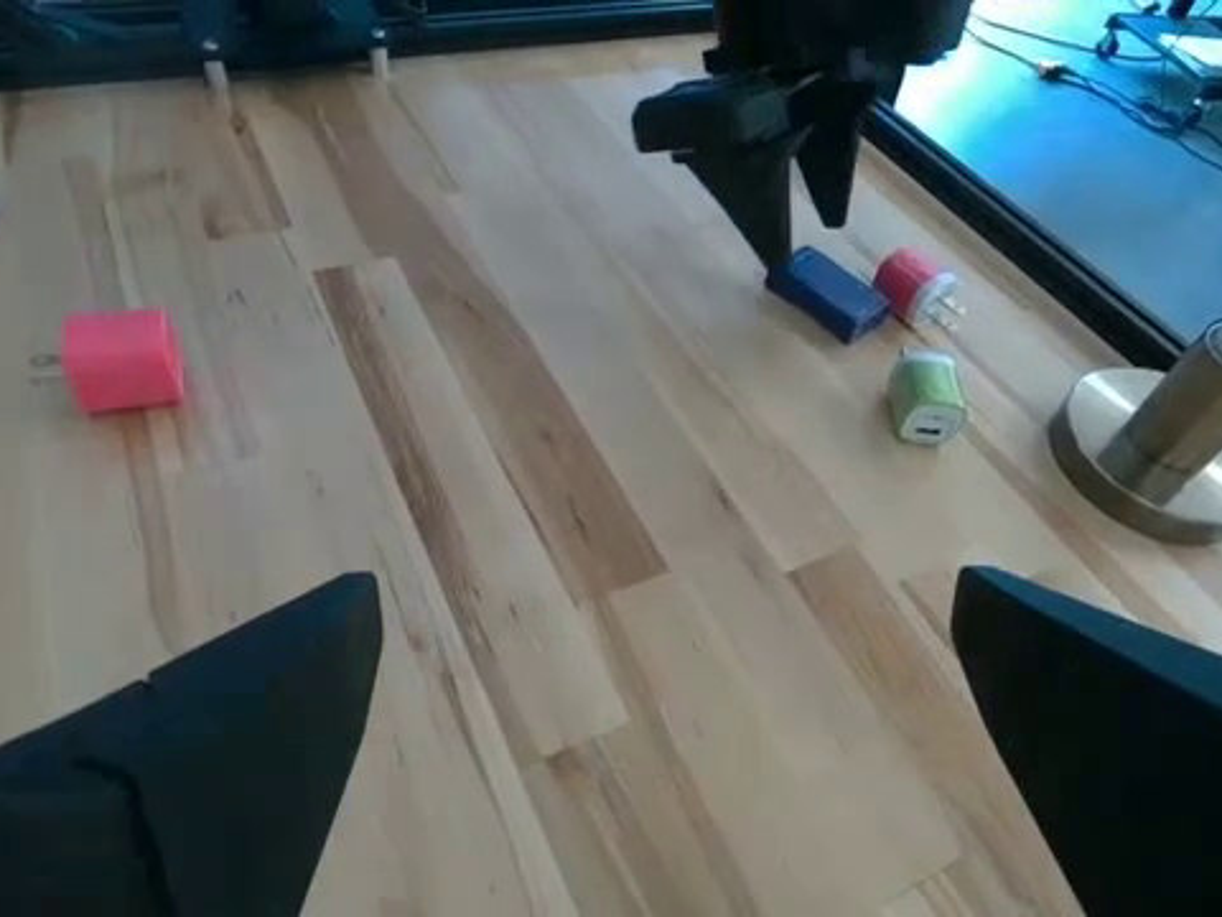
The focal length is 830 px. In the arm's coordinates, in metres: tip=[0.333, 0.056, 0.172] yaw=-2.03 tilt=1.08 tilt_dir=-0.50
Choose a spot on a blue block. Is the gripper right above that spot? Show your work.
Blue block: at (826, 294)
Going straight down, the gripper lands: below the image
Gap right in the image ≈ 0.117 m
Gap up in the image ≈ 0.302 m
Image right, in the arm's axes = (cos(yaw), sin(yaw)) = (cos(-2.03), sin(-2.03)) = (-0.443, -0.896)
Image up, in the arm's axes = (-sin(yaw), cos(yaw)) = (0.896, -0.443)
Move = gap right * image right + gap up * image up = 0.117 * (-0.443, -0.896) + 0.302 * (0.896, -0.443) = (0.219, -0.239) m
Goal = tip + move = (0.333, 0.056) + (0.219, -0.239) = (0.552, -0.183) m
Length of the move = sqrt(0.219^2 + (-0.239)^2) = 0.324 m
Lined up (within 0.02 m)? 0.324 >= 0.02, so no
